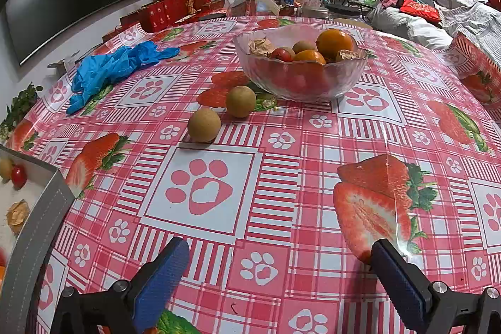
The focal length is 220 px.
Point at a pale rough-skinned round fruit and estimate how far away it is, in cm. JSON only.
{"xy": [203, 126], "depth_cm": 14.5}
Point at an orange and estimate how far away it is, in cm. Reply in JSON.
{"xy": [309, 54], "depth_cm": 17.7}
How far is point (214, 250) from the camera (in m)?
0.112
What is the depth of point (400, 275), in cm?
7.3
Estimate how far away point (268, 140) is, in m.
0.162
